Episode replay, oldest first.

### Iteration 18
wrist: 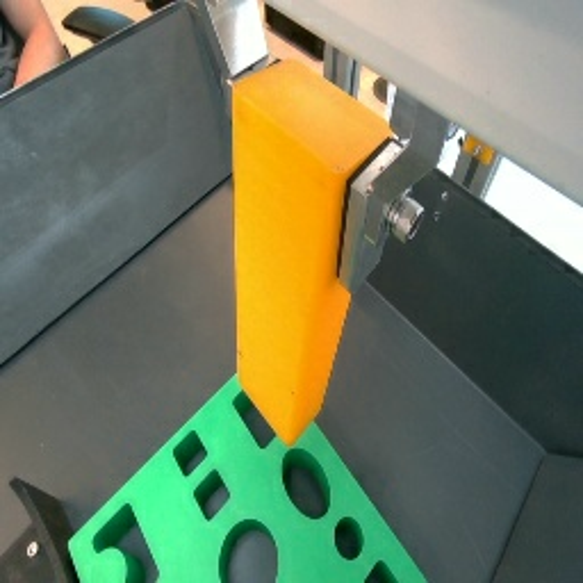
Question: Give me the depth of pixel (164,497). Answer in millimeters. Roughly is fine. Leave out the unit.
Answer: 335


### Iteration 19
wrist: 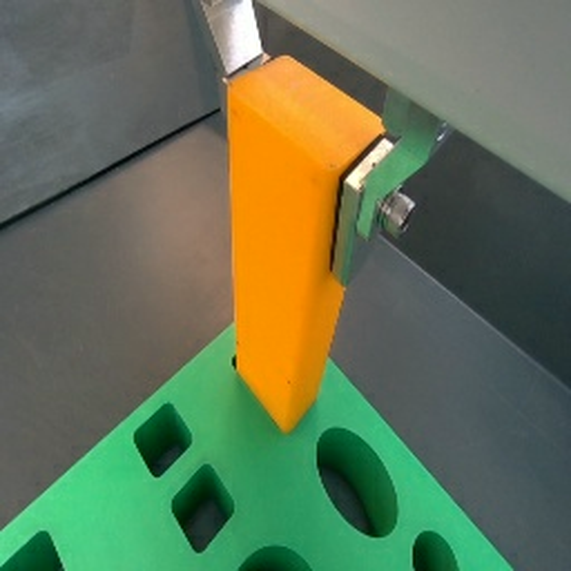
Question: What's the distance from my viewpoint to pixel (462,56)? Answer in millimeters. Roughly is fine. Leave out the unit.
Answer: 66

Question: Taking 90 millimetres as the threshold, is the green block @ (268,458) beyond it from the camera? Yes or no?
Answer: yes

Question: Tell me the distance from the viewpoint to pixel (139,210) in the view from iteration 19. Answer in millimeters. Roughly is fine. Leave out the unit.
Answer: 370

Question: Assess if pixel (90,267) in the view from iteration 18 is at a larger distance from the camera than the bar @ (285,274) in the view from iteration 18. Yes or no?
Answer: yes

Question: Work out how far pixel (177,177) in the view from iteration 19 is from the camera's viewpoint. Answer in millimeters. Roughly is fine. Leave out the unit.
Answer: 405

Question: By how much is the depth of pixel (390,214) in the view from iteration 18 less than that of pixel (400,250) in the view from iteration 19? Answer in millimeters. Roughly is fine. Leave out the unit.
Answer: 284

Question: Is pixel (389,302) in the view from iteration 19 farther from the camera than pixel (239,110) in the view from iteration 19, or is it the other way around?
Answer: pixel (389,302) in the view from iteration 19

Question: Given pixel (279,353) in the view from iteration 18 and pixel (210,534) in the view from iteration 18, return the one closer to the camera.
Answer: pixel (279,353) in the view from iteration 18

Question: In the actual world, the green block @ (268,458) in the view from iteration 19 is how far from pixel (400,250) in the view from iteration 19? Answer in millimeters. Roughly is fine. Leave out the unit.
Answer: 252

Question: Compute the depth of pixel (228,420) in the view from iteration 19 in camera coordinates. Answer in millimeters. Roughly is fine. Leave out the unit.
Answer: 217

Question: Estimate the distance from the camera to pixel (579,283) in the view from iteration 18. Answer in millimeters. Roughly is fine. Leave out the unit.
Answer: 323

